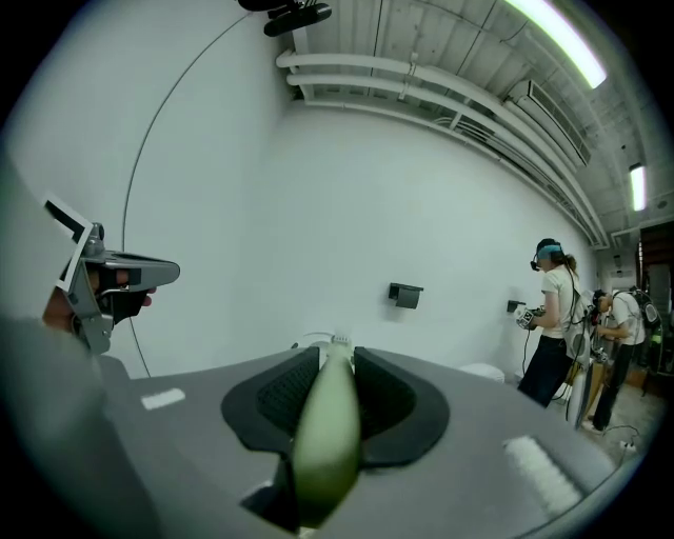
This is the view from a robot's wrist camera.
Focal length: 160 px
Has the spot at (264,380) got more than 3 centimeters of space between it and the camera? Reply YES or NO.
YES
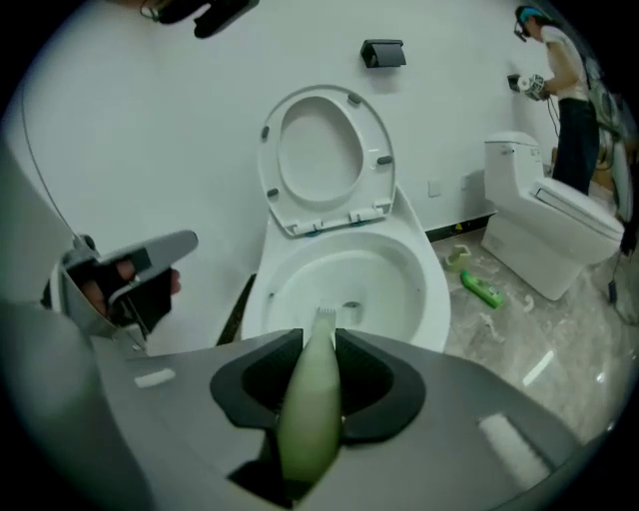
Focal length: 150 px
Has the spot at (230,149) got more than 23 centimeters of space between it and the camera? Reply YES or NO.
YES
